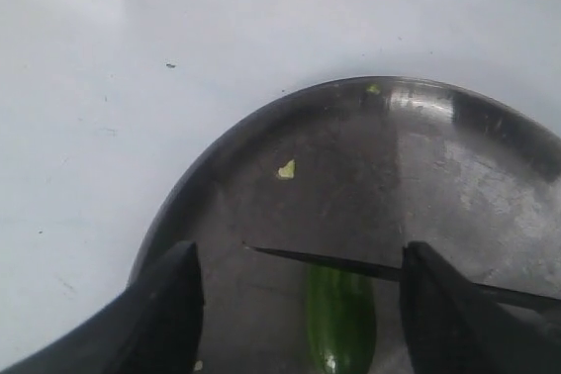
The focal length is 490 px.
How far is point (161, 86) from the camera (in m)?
0.261
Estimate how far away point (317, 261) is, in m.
0.231
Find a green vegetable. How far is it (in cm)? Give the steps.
Position in the image: (339, 327)
Endpoints: (307, 335), (376, 335)
Apparent span = 376 − 307 = 69 px
Real span ≈ 2.9 cm
Distance = focal length × real span / apparent span = 490 × 2.9 / 69 = 20.6 cm
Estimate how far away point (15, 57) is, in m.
0.261
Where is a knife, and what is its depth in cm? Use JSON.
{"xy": [377, 271], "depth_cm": 23.7}
